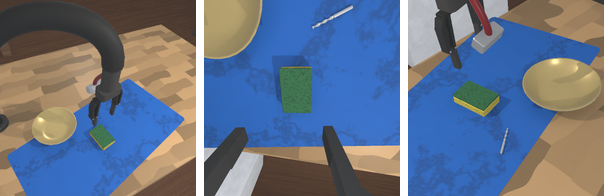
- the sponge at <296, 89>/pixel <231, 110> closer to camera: sponge at <296, 89>
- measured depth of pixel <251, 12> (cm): 16.2
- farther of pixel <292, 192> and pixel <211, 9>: pixel <292, 192>
